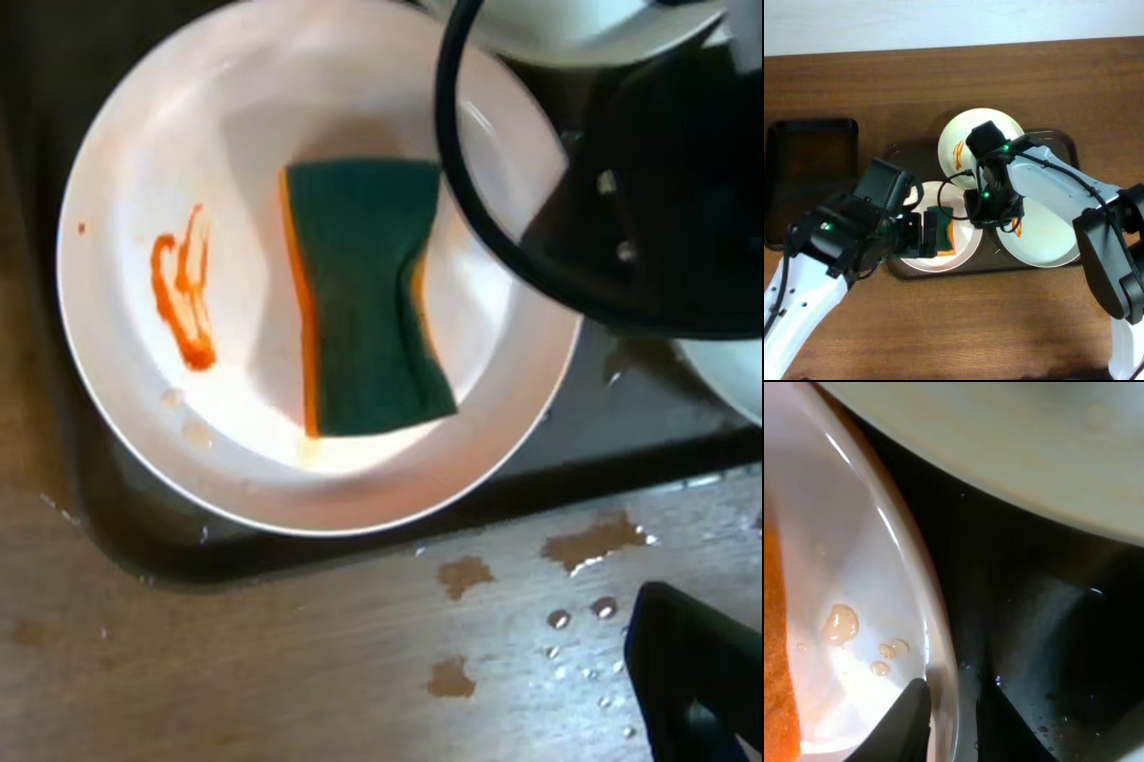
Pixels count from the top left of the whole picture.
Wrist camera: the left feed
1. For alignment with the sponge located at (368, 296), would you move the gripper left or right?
That's right.
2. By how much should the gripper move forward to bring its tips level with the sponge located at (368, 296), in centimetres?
14.5 centimetres more.
